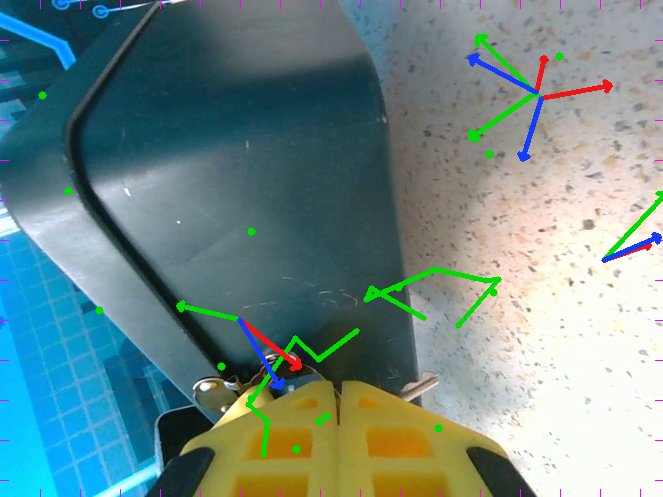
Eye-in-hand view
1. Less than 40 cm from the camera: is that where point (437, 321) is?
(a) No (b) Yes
b
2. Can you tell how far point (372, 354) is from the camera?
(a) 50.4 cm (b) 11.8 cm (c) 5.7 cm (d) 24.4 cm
b
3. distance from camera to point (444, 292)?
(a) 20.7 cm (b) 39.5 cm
a
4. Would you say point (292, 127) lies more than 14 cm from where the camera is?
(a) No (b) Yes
a
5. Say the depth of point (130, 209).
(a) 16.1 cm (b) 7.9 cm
b
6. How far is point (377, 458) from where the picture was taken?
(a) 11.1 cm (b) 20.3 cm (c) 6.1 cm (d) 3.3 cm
c
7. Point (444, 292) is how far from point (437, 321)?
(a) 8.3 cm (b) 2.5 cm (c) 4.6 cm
b
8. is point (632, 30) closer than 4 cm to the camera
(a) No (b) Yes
a
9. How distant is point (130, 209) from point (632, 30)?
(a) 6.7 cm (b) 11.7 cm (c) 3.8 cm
b
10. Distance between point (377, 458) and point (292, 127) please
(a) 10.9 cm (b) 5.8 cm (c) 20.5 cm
b
